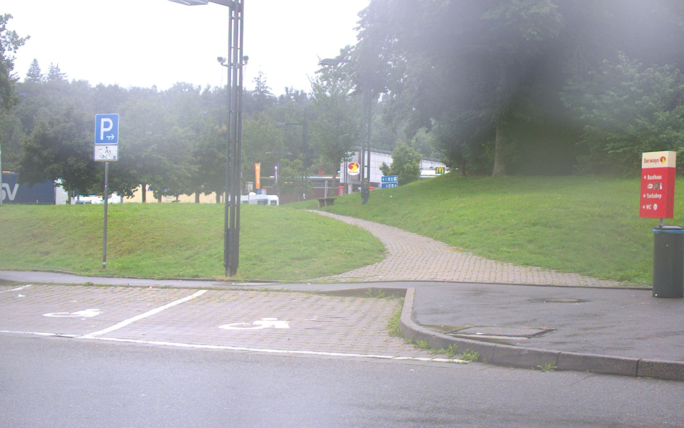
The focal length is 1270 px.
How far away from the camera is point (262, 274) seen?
2319 cm

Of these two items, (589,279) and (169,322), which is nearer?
(169,322)

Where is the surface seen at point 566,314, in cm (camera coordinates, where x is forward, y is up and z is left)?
(1519, -119, -268)

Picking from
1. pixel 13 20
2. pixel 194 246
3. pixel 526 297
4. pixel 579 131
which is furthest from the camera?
pixel 13 20

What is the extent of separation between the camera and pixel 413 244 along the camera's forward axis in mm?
28243

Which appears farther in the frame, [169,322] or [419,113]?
[419,113]

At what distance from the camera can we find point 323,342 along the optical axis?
1414 centimetres

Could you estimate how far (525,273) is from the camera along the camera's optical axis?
852 inches

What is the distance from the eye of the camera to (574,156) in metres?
49.2

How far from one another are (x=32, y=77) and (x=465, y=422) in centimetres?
4985

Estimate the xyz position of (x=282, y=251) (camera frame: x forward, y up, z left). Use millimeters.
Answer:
(25630, -745, 1196)

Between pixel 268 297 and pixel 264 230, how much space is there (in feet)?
27.0

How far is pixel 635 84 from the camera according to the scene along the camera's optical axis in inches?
1576

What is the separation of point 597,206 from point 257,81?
36.5ft

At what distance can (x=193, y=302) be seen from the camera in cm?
1899

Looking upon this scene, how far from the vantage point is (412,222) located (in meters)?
36.5

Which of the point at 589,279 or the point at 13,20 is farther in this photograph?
the point at 13,20

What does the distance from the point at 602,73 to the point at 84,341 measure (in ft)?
99.2

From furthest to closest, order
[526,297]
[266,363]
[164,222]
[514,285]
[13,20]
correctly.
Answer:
[13,20] > [164,222] > [514,285] > [526,297] > [266,363]

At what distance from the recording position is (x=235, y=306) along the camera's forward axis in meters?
18.3

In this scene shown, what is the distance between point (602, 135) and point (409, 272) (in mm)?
26017

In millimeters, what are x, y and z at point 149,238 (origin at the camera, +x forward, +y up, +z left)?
(28418, -554, 4309)

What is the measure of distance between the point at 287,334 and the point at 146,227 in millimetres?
15145
